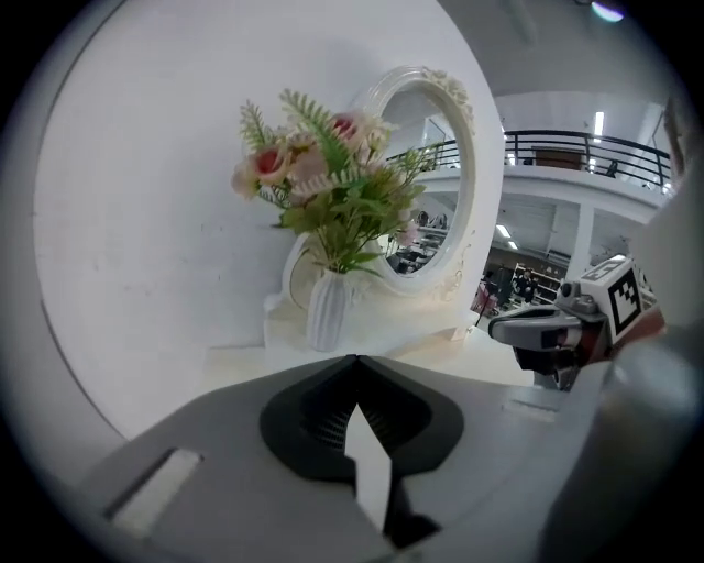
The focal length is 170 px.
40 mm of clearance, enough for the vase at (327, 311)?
Nope.
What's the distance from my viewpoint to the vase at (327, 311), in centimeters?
The camera is 22.6 cm from the vase at (327, 311).
